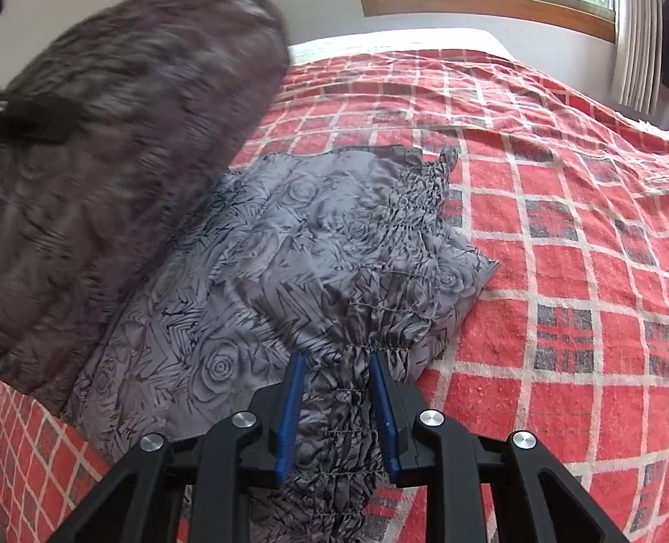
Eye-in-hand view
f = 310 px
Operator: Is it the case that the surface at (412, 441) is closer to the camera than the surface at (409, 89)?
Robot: Yes.
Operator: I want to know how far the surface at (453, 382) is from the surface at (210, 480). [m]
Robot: Approx. 0.132 metres.
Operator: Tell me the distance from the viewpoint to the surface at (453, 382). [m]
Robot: Approx. 0.148 metres.
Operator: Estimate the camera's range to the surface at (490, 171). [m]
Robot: Approx. 0.243 metres.
